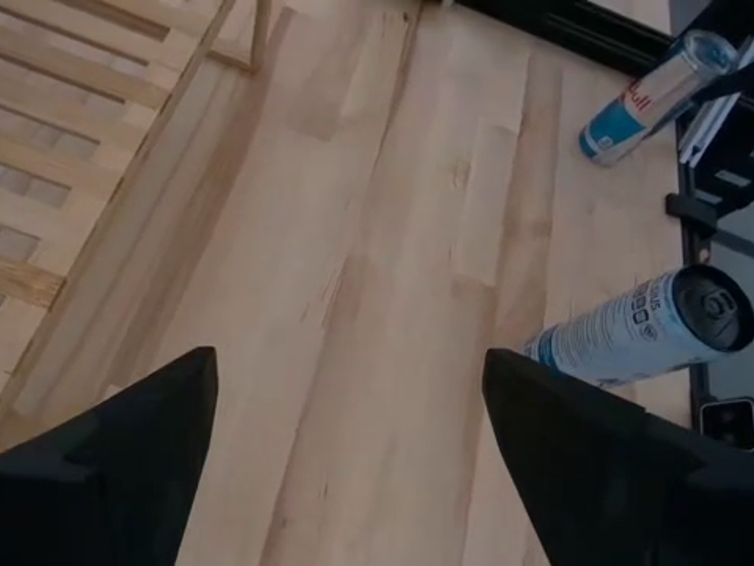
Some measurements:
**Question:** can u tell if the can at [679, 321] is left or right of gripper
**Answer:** With respect to the fingers, the can at [679, 321] is located on the right.

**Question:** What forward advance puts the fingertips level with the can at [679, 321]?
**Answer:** The remaining forward travel before the fingers are even with the can at [679, 321] is 166 mm.

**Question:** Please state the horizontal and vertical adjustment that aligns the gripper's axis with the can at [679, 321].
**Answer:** The in-plane displacement from the gripper axis to the can at [679, 321] amounts to 196 mm right and 60 mm down.

